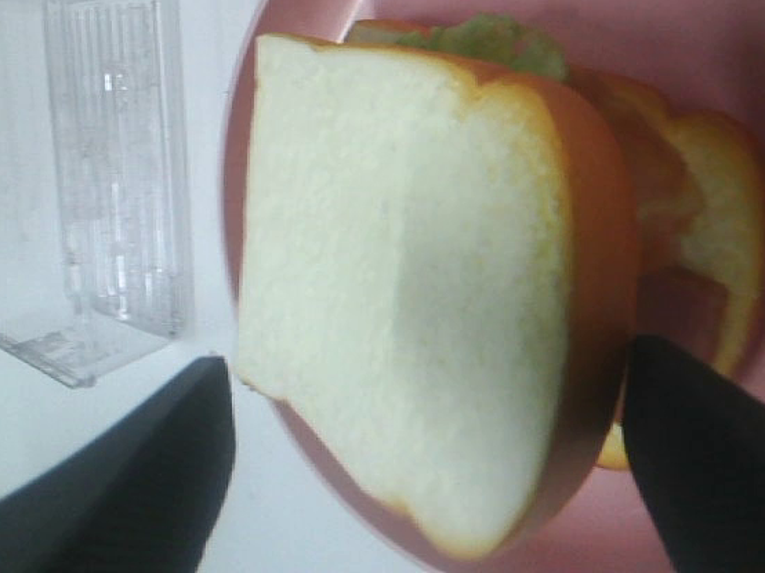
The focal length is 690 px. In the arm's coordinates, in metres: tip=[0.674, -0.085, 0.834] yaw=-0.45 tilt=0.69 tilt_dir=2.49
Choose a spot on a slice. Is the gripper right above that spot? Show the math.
Slice: at (438, 276)
Where the gripper would land: (416, 397)
Gap right in the image ≈ 0.009 m
Gap up in the image ≈ 0.027 m
Image right, in the arm's axes = (cos(yaw), sin(yaw)) = (cos(-0.45), sin(-0.45)) = (0.900, -0.435)
Image up, in the arm's axes = (-sin(yaw), cos(yaw)) = (0.435, 0.900)
Move = gap right · image right + gap up · image up = 0.009 · (0.900, -0.435) + 0.027 · (0.435, 0.900) = (0.020, 0.020) m
Target = tip + move = (0.674, -0.085) + (0.020, 0.020) = (0.694, -0.065) m
Distance to move = √(0.020² + 0.020²) = 0.028 m
Lined up (within 0.02 m)? 0.028 ≥ 0.02, so no
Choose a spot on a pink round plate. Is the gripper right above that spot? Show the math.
Pink round plate: at (699, 6)
Where the gripper would land: (416, 397)
Gap right in the image ≈ 0.014 m
Gap up in the image ≈ 0.070 m
Image right, in the arm's axes = (cos(yaw), sin(yaw)) = (cos(-0.45), sin(-0.45)) = (0.900, -0.435)
Image up, in the arm's axes = (-sin(yaw), cos(yaw)) = (0.435, 0.900)
Move = gap right · image right + gap up · image up = 0.014 · (0.900, -0.435) + 0.070 · (0.435, 0.900) = (0.043, 0.057) m
Target = tip + move = (0.674, -0.085) + (0.043, 0.057) = (0.717, -0.028) m
Distance to move = √(0.043² + 0.057²) = 0.071 m
Lined up (within 0.02 m)? 0.071 ≥ 0.02, so no
